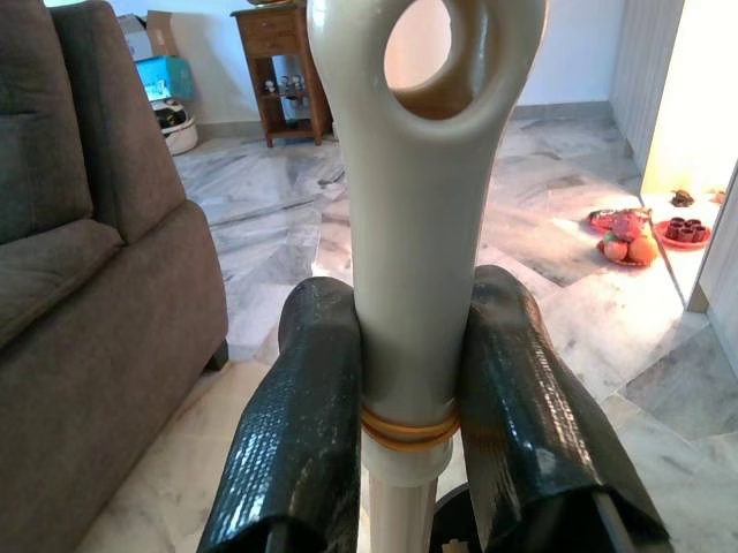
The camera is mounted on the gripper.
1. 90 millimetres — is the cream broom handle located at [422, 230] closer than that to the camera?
Yes.
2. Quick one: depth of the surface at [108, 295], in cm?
83.1 centimetres.
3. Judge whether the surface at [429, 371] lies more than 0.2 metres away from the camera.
No.
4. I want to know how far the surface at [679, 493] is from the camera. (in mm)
838 millimetres.
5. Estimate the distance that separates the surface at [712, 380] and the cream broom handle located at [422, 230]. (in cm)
124.4 centimetres.
